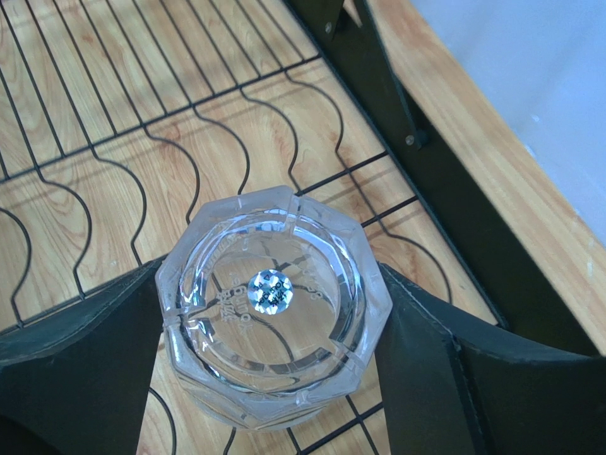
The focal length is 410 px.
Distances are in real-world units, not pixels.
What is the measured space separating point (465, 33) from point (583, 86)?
0.322ft

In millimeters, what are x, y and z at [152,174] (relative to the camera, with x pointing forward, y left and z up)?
(273, 105, 37)

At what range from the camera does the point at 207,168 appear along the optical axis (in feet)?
0.920

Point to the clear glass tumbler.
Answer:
(273, 328)

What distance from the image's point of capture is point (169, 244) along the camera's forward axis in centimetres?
25.7

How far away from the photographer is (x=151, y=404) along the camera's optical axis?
223 mm

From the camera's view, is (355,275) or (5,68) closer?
(355,275)

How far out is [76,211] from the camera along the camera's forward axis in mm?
256

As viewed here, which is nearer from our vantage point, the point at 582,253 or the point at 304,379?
the point at 304,379

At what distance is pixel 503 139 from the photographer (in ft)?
1.059

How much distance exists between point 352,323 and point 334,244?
0.075 feet

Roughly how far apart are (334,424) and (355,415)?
1.3 centimetres

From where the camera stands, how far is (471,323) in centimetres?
9.4

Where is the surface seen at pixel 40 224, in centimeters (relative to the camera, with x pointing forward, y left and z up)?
(25.0, 17.2, 0.2)

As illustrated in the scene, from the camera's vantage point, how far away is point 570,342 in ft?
0.692

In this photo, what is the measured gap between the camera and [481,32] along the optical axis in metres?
0.313

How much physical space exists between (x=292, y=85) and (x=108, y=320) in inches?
10.23

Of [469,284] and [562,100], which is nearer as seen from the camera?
[469,284]
